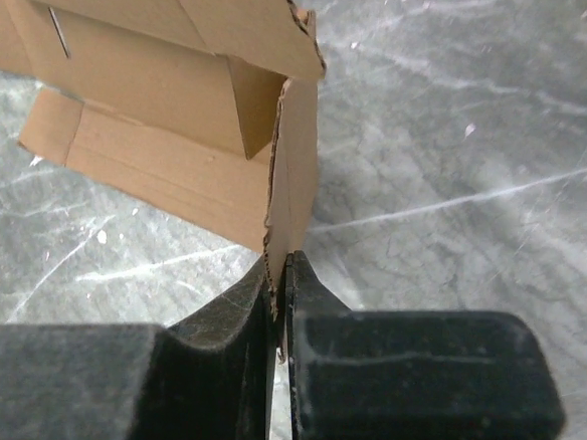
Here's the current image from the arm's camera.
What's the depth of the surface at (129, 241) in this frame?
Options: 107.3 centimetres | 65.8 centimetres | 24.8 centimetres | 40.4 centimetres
24.8 centimetres
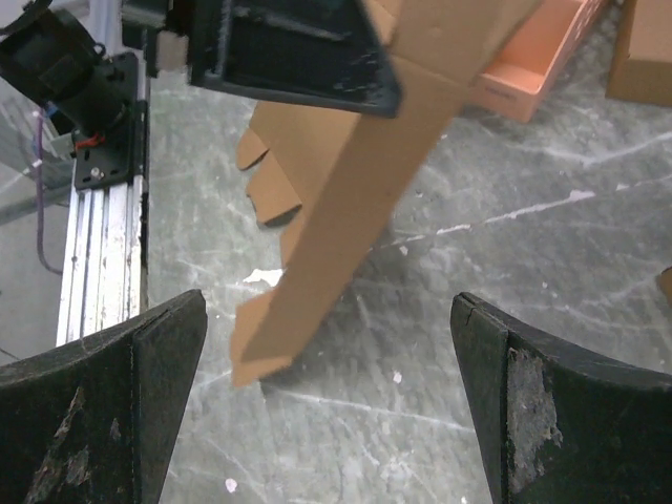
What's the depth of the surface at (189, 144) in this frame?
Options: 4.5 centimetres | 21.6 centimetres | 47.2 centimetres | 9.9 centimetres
47.2 centimetres
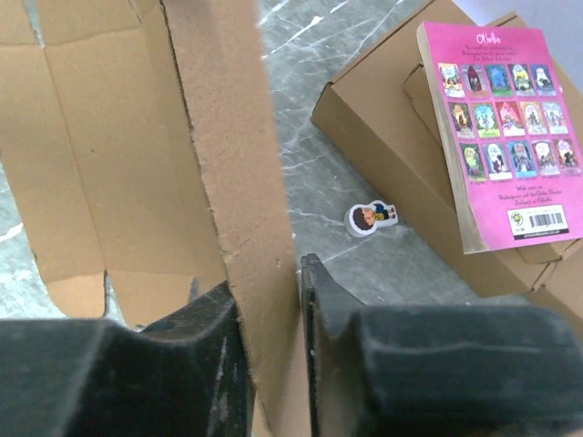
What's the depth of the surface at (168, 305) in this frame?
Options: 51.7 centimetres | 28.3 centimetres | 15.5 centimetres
28.3 centimetres
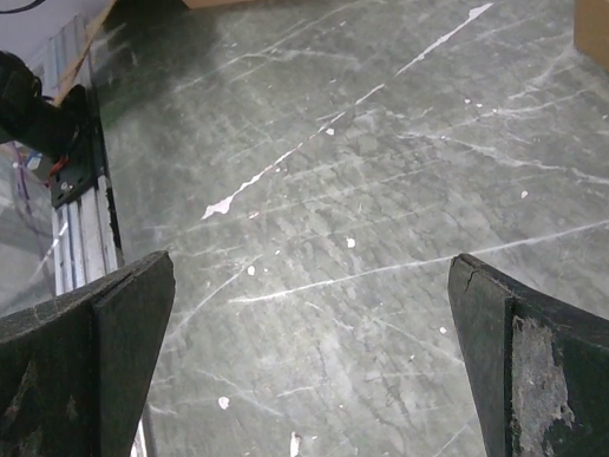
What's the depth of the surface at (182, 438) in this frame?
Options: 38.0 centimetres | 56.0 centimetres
38.0 centimetres
